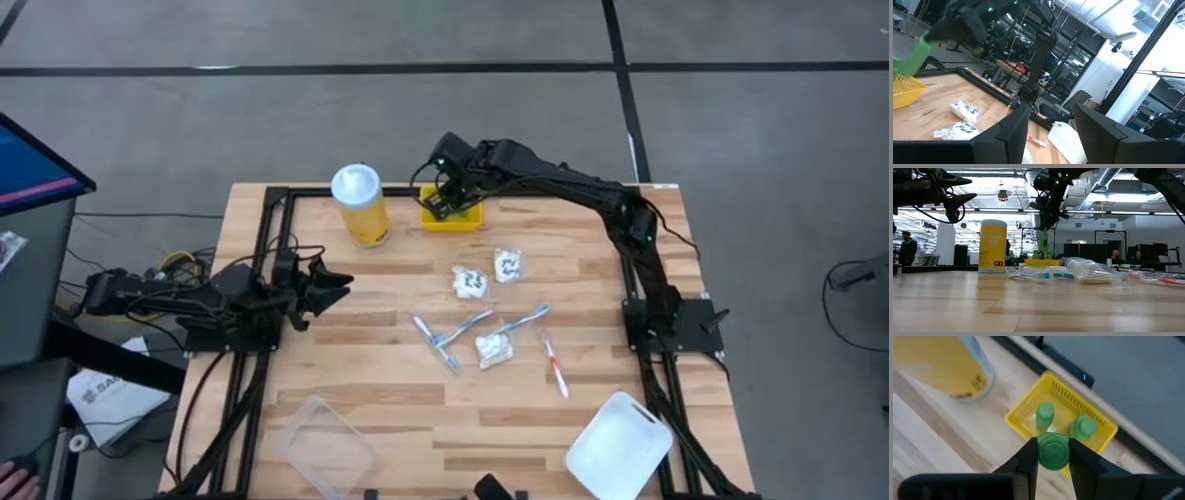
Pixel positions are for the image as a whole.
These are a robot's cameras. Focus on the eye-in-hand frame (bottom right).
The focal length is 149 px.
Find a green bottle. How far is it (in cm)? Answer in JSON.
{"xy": [1053, 452], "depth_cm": 9.2}
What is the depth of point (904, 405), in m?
0.302
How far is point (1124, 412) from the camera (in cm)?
116.7
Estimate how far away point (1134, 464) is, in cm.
28.0
